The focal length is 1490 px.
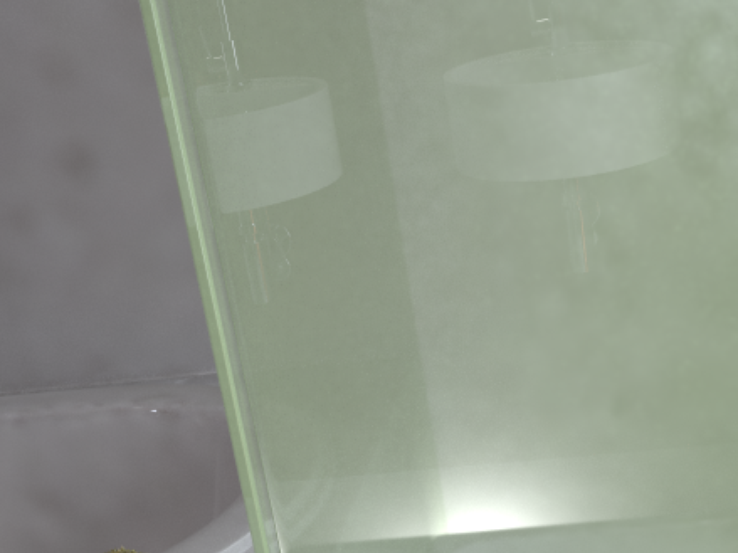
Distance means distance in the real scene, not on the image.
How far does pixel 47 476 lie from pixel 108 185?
49 centimetres

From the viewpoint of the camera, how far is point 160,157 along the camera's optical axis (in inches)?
99.1

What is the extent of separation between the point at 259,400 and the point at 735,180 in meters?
0.52

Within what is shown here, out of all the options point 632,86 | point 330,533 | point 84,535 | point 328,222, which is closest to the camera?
point 632,86

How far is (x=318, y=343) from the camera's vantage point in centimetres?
150

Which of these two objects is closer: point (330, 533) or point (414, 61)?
point (414, 61)

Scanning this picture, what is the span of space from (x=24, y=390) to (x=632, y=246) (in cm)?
155

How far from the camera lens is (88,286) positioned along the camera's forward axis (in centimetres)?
261

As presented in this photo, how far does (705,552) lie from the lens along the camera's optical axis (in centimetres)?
150

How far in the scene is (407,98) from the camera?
1408 millimetres

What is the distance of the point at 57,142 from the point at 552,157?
1.33 metres

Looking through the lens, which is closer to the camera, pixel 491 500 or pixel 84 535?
pixel 491 500

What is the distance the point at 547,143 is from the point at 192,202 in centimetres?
34

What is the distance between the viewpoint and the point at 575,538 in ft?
4.98

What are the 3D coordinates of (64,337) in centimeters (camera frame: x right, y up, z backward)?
(-52, -11, -264)

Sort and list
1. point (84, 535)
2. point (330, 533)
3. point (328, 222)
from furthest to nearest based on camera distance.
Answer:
point (84, 535)
point (330, 533)
point (328, 222)

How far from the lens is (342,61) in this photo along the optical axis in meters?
1.41

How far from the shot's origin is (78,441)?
2473 mm

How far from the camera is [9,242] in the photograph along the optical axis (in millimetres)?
2607

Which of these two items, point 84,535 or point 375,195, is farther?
point 84,535

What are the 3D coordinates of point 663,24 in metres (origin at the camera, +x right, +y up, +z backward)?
(0.27, 0.23, -1.35)

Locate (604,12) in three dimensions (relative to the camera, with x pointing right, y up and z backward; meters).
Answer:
(0.21, 0.24, -1.35)

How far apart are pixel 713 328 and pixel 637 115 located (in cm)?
22
